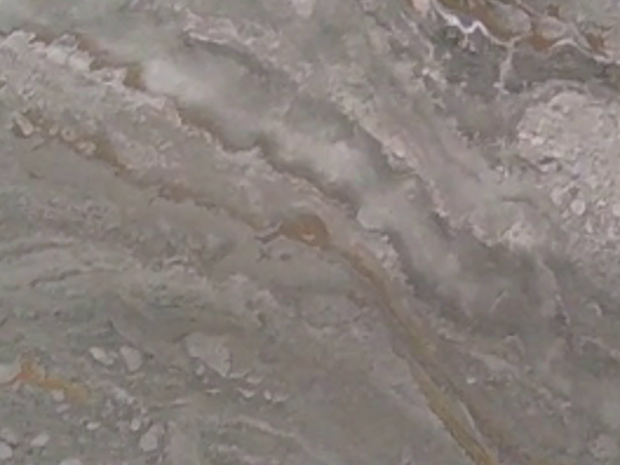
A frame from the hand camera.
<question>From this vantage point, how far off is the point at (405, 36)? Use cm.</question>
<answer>22.7</answer>
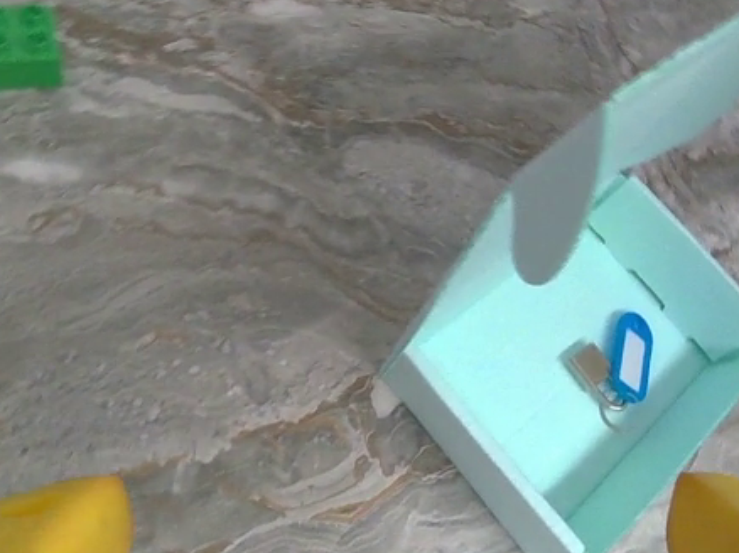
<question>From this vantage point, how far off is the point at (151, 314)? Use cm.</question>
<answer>27.6</answer>
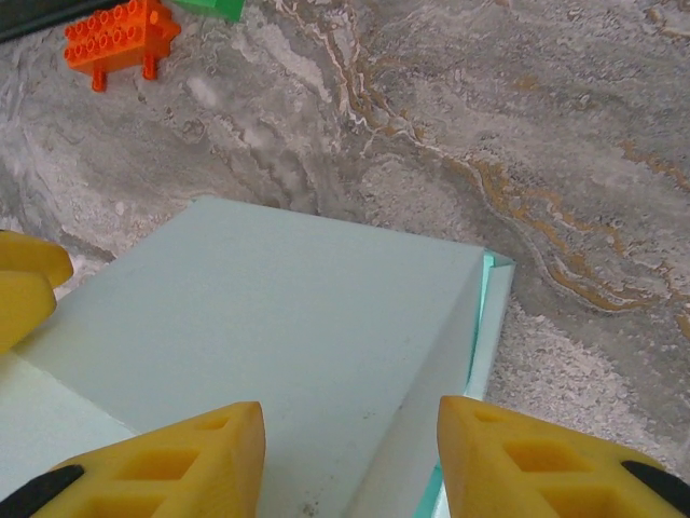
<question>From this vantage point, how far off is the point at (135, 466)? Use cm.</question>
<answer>6.8</answer>
